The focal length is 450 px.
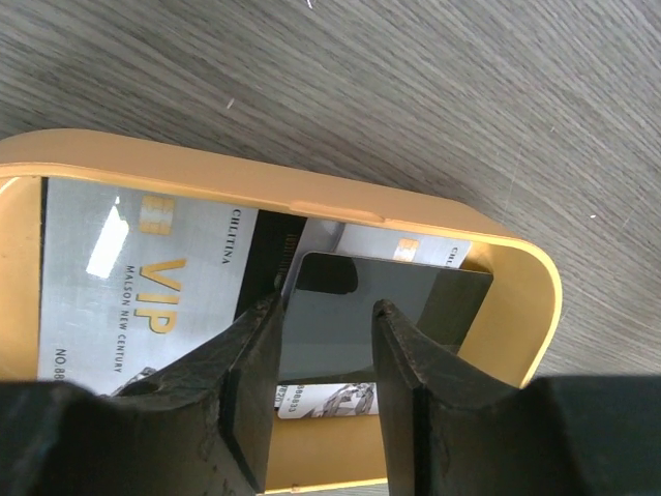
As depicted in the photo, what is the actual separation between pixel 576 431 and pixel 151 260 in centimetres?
12.6

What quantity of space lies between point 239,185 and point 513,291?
0.368ft

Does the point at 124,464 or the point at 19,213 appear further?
the point at 19,213

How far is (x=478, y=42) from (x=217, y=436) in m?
0.141

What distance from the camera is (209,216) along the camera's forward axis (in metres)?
0.133

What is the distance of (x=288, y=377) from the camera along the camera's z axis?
170 millimetres

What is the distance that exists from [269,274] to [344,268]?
26 millimetres

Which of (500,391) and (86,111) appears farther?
(86,111)

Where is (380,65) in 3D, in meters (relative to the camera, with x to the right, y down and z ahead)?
(0.016, -0.057, 0.140)

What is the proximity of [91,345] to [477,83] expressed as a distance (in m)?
0.154

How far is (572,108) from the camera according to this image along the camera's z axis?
170 millimetres

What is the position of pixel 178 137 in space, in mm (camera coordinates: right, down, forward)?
(-44, -32, 131)

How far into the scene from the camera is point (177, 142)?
0.132m

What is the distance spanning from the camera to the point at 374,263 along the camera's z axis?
0.520 ft

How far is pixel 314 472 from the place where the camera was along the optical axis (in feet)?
0.527

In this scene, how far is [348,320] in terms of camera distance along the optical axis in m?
0.167

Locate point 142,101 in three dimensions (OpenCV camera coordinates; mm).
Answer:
(-52, -40, 124)

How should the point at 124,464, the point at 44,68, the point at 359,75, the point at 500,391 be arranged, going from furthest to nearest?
1. the point at 359,75
2. the point at 44,68
3. the point at 500,391
4. the point at 124,464

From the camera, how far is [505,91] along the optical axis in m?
0.158

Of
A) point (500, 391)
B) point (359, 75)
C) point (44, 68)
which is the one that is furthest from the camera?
point (359, 75)

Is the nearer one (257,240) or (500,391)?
(500,391)

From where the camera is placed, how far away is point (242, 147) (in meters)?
0.138

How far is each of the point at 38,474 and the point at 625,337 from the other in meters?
0.293
